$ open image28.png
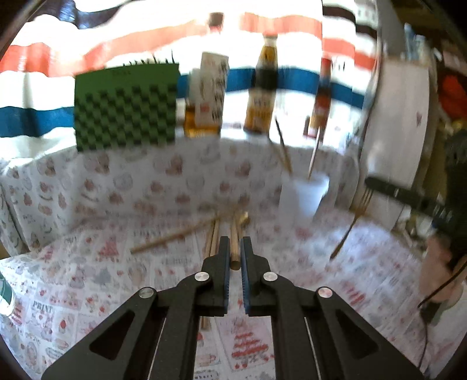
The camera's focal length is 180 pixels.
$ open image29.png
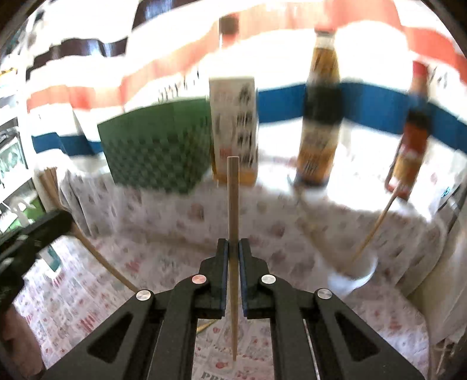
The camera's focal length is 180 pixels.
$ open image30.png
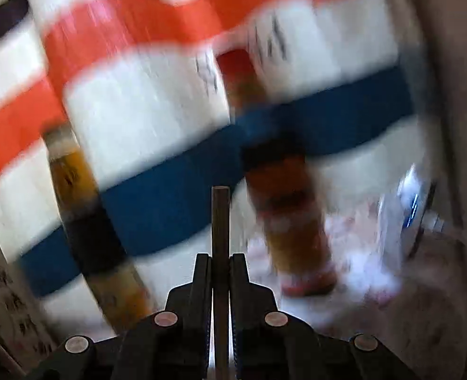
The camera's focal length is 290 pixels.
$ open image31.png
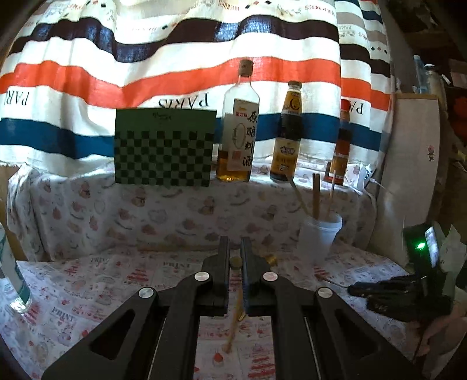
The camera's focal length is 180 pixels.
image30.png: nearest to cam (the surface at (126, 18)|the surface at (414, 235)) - The surface at (126, 18).
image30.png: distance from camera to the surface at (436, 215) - 24.1 cm.
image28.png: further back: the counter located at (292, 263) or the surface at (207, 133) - The surface at (207, 133).
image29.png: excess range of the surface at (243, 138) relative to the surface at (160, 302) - 15.9 cm.
